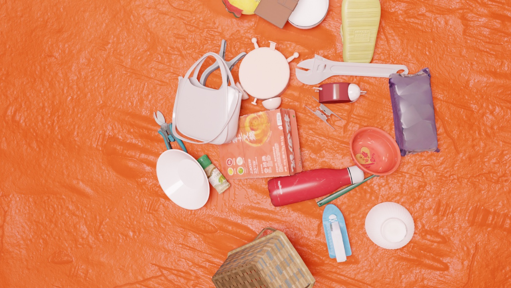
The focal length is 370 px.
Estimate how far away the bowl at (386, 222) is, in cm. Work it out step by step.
Edge pixels: (364, 225), (414, 225)
Physical span parallel to the image plane: about 12.2 cm
Span in the image = 414 - 364 = 50 px
Distance from the camera = focal length * physical span / span in the image = 370 * 12.2 / 50 = 90.3 cm
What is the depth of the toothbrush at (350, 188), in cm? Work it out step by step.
Edge pixels: (317, 204), (376, 175)
Physical span parallel to the image plane: about 16.8 cm
Span in the image = sqrt((376 - 317)^2 + (204 - 175)^2) = 66 px
Distance from the camera = focal length * physical span / span in the image = 370 * 16.8 / 66 = 94.2 cm
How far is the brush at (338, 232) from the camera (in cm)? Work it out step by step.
Edge pixels: (329, 203), (342, 261)
Physical span parallel to the image plane: about 14.9 cm
Span in the image = sqrt((342 - 329)^2 + (261 - 203)^2) = 59 px
Distance from the camera = focal length * physical span / span in the image = 370 * 14.9 / 59 = 93.4 cm
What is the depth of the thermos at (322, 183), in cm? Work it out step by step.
Edge pixels: (269, 193), (363, 172)
Physical span parallel to the image plane: about 24.3 cm
Span in the image = sqrt((363 - 269)^2 + (193 - 172)^2) = 96 px
Distance from the camera = focal length * physical span / span in the image = 370 * 24.3 / 96 = 93.7 cm
